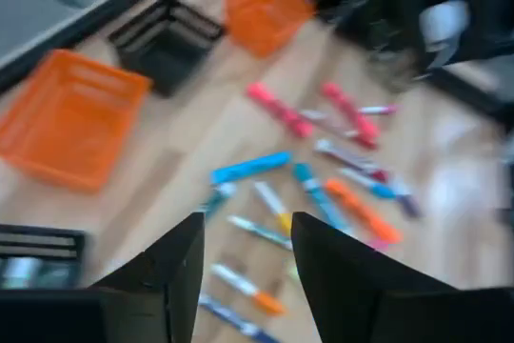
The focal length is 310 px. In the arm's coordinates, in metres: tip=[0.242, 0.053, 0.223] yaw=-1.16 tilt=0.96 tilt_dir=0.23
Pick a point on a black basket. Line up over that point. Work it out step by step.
Black basket: at (7, 257)
Spot straight below the gripper: (174, 325)
Gap right in the picture ≈ -0.159 m
Gap up in the picture ≈ 0.046 m
Picture right, in the arm's axes = (cos(yaw), sin(yaw)) = (cos(-1.16), sin(-1.16)) = (0.399, -0.917)
Picture up, in the arm's axes = (-sin(yaw), cos(yaw)) = (0.917, 0.399)
Move = gap right × picture right + gap up × picture up = -0.159 × (0.399, -0.917) + 0.046 × (0.917, 0.399) = (-0.021, 0.164) m
Goal = tip + move = (0.242, 0.053) + (-0.021, 0.164) = (0.221, 0.217) m
Length of the move = √((-0.021)² + 0.164²) = 0.165 m
Lined up before moving (within 0.02 m)? 0.165 ≥ 0.02, so no
